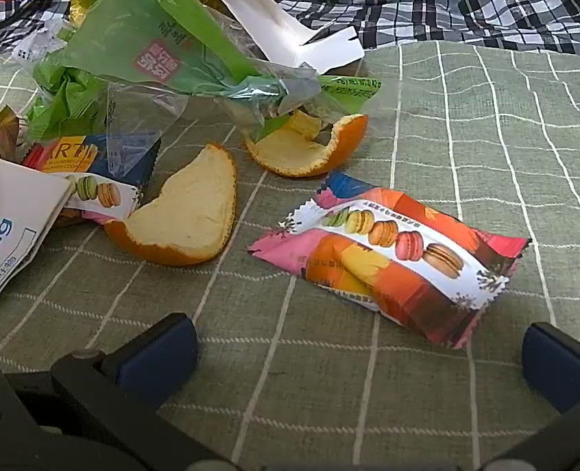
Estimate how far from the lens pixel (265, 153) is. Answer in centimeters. 23.5 centimeters
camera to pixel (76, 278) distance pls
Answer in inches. 7.1 inches
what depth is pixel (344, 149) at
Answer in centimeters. 22.1 centimeters
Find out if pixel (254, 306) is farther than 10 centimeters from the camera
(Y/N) Y
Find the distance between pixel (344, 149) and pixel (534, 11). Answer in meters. 0.409 meters
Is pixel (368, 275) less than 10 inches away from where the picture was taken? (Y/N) Y
